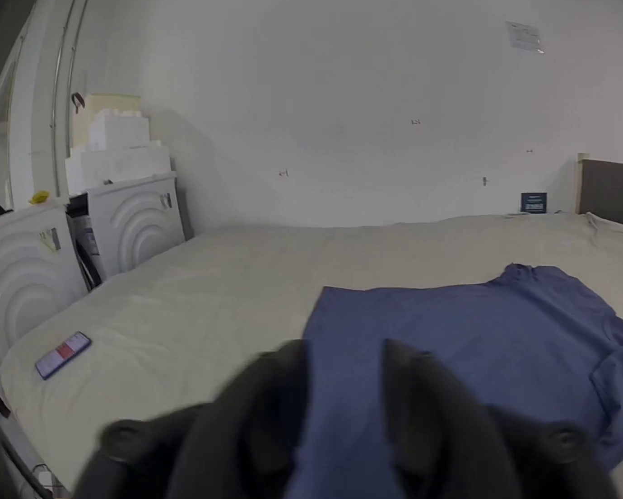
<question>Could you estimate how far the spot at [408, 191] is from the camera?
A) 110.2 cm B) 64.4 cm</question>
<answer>A) 110.2 cm</answer>
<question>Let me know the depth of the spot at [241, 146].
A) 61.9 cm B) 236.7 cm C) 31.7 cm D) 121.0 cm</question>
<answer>D) 121.0 cm</answer>
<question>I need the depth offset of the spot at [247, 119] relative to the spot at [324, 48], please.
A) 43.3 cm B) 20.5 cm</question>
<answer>B) 20.5 cm</answer>
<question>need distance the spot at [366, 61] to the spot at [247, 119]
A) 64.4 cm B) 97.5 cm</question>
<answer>A) 64.4 cm</answer>
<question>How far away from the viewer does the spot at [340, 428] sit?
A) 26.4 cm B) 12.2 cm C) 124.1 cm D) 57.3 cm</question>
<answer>A) 26.4 cm</answer>
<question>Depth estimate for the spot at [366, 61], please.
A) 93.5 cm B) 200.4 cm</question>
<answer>A) 93.5 cm</answer>
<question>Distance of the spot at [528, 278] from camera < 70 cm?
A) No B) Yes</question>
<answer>B) Yes</answer>
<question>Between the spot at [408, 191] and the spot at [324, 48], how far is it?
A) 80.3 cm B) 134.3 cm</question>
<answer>A) 80.3 cm</answer>
